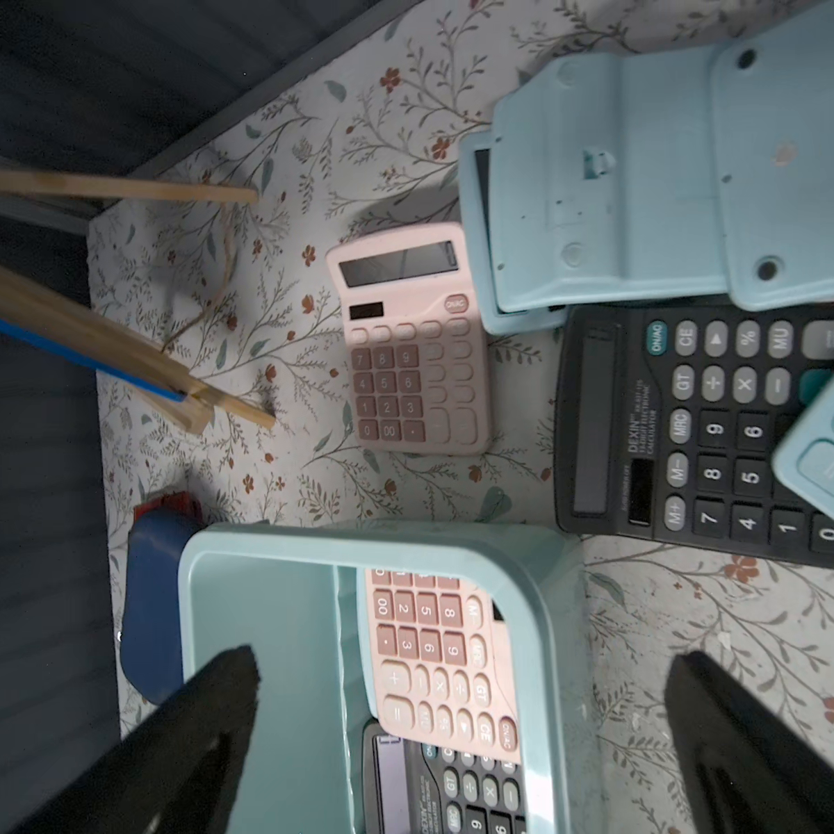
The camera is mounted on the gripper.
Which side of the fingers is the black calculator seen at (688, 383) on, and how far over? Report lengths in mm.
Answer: right by 114mm
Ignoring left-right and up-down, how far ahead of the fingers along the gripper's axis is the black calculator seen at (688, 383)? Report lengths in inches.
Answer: 6.4in
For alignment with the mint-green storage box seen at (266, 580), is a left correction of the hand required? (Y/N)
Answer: Y
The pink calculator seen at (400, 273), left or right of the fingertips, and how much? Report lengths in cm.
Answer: left by 4.8cm
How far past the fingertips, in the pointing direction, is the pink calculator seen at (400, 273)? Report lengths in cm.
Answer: 26.4cm
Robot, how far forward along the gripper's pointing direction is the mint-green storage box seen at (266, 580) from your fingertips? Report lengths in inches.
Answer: 6.0in
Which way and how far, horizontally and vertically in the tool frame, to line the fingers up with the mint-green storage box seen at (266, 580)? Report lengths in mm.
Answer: left by 127mm, then down by 132mm
